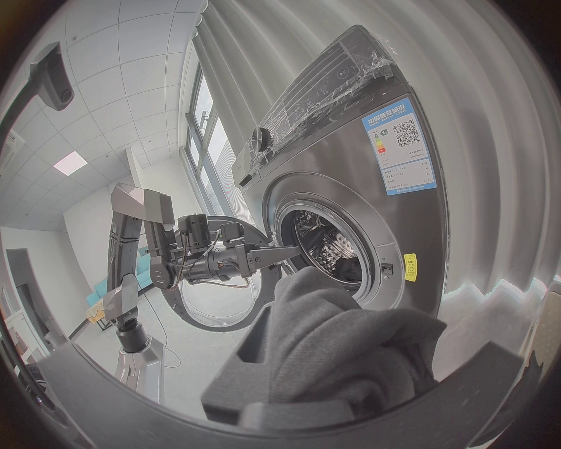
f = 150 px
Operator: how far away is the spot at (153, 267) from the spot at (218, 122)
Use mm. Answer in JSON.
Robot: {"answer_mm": 2275}
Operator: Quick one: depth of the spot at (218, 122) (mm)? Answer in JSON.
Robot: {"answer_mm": 1797}
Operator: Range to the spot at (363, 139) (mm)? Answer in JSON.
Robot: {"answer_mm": 172}
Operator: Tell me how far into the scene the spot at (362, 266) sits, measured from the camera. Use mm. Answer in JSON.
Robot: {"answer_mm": 277}
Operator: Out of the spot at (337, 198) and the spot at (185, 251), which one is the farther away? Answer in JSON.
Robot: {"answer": "spot at (337, 198)"}
